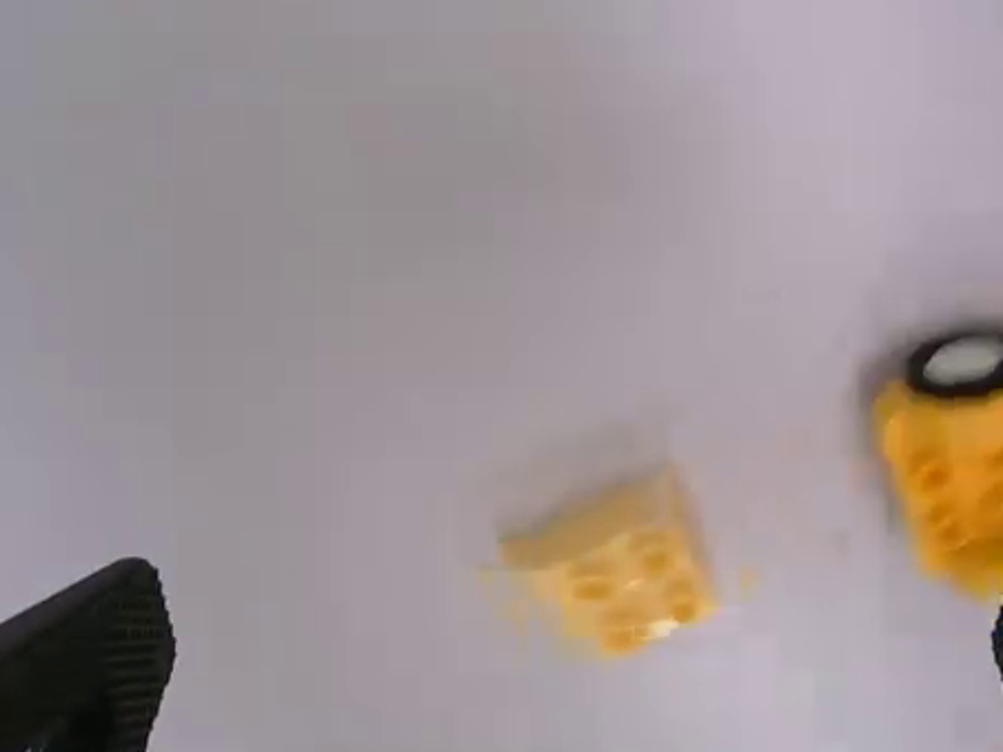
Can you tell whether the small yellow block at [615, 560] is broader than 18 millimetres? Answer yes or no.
yes
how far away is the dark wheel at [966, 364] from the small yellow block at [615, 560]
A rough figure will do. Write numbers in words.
ninety-three millimetres
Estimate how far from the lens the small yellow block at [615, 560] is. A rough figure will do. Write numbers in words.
two hundred six millimetres
